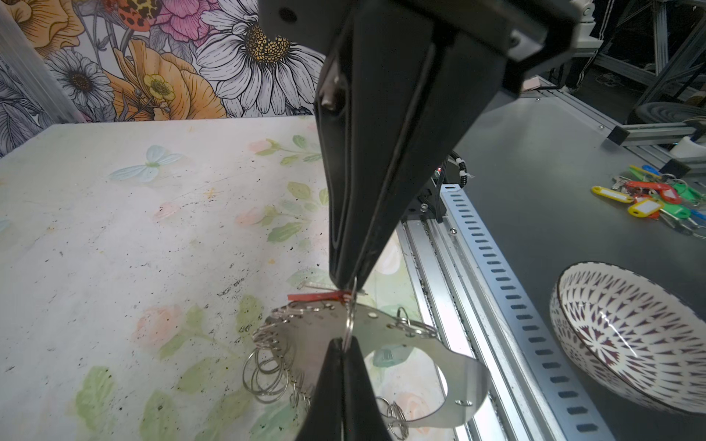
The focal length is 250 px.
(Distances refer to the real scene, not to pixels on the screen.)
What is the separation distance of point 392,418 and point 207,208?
34.6 cm

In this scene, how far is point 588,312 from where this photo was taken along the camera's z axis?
0.819 feet

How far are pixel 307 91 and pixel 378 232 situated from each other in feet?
2.09

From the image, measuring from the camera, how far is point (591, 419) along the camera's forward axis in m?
0.21

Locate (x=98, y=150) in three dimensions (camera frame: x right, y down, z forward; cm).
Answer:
(-48.3, -11.4, 48.7)

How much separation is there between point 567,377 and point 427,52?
31.1 centimetres

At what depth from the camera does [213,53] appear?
565mm

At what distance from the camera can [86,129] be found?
21.25 inches

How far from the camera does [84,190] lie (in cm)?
40.6

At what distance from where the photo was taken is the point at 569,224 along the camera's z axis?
0.36 meters

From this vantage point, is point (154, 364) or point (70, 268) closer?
point (154, 364)

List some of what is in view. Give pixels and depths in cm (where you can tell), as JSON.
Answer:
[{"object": "red tag", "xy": [317, 296]}, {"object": "patterned bowl", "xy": [629, 340], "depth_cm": 23.1}, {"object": "thin silver ring", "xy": [350, 316]}, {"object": "keyring", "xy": [420, 335]}]

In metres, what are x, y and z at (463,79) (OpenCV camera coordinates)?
(0.031, -0.033, 0.065)

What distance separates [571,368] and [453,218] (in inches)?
7.61

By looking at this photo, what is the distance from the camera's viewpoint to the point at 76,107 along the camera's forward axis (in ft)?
2.01

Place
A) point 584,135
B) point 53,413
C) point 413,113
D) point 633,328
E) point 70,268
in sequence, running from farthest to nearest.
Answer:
point 584,135 > point 70,268 > point 633,328 > point 53,413 > point 413,113

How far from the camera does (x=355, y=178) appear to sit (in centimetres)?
7.3

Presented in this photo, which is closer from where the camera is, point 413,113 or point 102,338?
point 413,113
